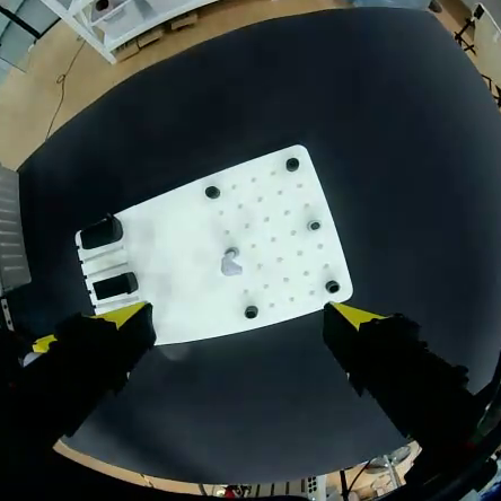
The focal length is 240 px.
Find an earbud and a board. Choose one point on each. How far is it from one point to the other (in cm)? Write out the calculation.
Earbud: at (231, 262), depth: about 19.5 cm
Board: at (273, 202), depth: about 22.2 cm
Offset across the image: about 6.4 cm
Depth offset = 22.2 - 19.5 = 2.7 cm
Total distance = sqrt(offset across the image^2 + depth offset^2) = sqrt(6.4^2 + 2.7^2) = 6.9 cm
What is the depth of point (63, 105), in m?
1.21
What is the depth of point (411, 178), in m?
0.21
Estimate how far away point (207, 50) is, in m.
0.25
